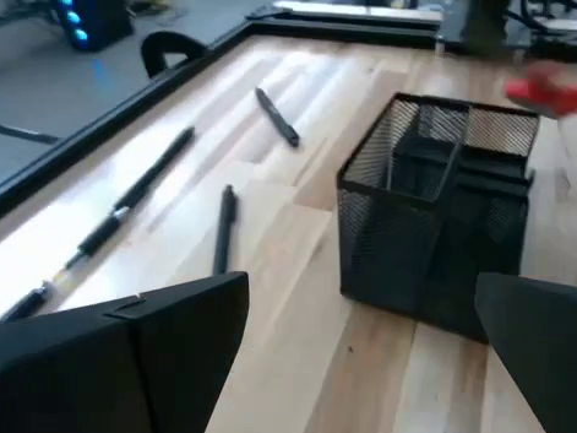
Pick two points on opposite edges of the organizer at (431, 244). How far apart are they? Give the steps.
Actual size ≈ 14.2 cm
Edges: (414, 318), (446, 99)
Apparent size = √((446 − 414)² + (318 − 99)²) = 221 px
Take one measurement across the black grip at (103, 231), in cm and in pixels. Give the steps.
Actual size ≈ 3.7 cm
Edges: (83, 252), (117, 218)
Apparent size = √((117 − 83)² + (252 − 218)²) = 48 px
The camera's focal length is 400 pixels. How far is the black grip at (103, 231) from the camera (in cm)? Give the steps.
Depth = focal length × actual size / apparent size = 400 × 3.7 / 48 = 30.8 cm
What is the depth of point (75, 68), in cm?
269.0
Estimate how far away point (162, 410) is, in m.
0.07
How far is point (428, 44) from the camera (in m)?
0.58
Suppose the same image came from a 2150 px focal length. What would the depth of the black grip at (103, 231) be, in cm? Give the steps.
Depth = focal length × actual size / apparent size = 2150 × 3.7 / 48 = 165.7 cm
